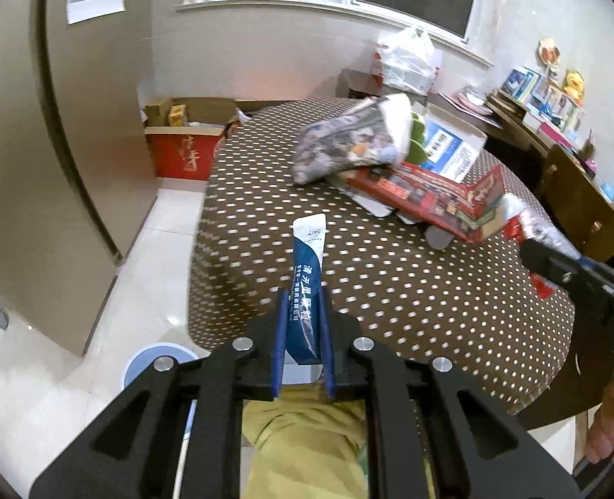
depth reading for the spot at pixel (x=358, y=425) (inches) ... 11.3
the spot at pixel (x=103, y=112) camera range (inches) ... 22.6
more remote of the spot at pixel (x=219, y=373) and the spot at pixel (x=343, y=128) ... spot at pixel (x=343, y=128)
